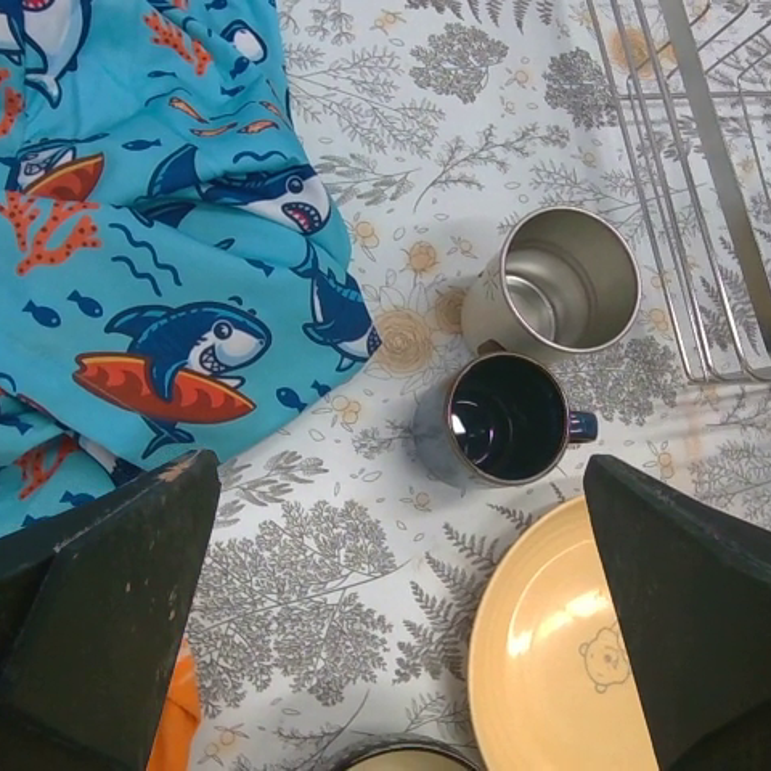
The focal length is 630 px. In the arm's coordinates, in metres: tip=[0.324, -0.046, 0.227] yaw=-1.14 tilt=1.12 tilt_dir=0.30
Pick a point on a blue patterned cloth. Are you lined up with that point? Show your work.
Blue patterned cloth: at (132, 296)
Spot straight below the gripper: (308, 506)
Offset right in the image: about -0.089 m
Offset up in the image: about 0.089 m
Image right, in the arm's axes = (cos(yaw), sin(yaw)) = (cos(-1.14), sin(-1.14)) = (0.418, -0.909)
Image up, in the arm's axes = (-sin(yaw), cos(yaw)) = (0.909, 0.418)
Move = offset right * image right + offset up * image up = -0.089 * (0.418, -0.909) + 0.089 * (0.909, 0.418) = (0.044, 0.118) m
Goal = tip + move = (0.324, -0.046) + (0.044, 0.118) = (0.368, 0.072) m
Distance to move = sqrt(0.044^2 + 0.118^2) = 0.126 m
Lined up (within 0.02 m)? 0.126 >= 0.02, so no
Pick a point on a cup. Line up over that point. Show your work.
Cup: at (556, 297)
Spot straight below the gripper: (308, 506)
Offset right in the image: about 0.146 m
Offset up in the image: about 0.129 m
Image right, in the arm's axes = (cos(yaw), sin(yaw)) = (cos(-1.14), sin(-1.14)) = (0.418, -0.909)
Image up, in the arm's axes = (-sin(yaw), cos(yaw)) = (0.909, 0.418)
Move = offset right * image right + offset up * image up = 0.146 * (0.418, -0.909) + 0.129 * (0.909, 0.418) = (0.178, -0.079) m
Goal = tip + move = (0.324, -0.046) + (0.178, -0.079) = (0.502, -0.125) m
Distance to move = sqrt(0.178^2 + (-0.079)^2) = 0.195 m
Already lined up (within 0.02 m)? 0.195 >= 0.02, so no
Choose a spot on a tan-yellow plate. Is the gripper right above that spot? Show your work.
Tan-yellow plate: at (553, 694)
Spot straight below the gripper: (308, 506)
Offset right in the image: about 0.140 m
Offset up in the image: about -0.103 m
Image right, in the arm's axes = (cos(yaw), sin(yaw)) = (cos(-1.14), sin(-1.14)) = (0.418, -0.909)
Image up, in the arm's axes = (-sin(yaw), cos(yaw)) = (0.909, 0.418)
Move = offset right * image right + offset up * image up = 0.140 * (0.418, -0.909) + (-0.103) * (0.909, 0.418) = (-0.035, -0.170) m
Goal = tip + move = (0.324, -0.046) + (-0.035, -0.170) = (0.289, -0.216) m
Distance to move = sqrt((-0.035)^2 + (-0.170)^2) = 0.174 m
Lined up (within 0.02 m)? 0.174 >= 0.02, so no
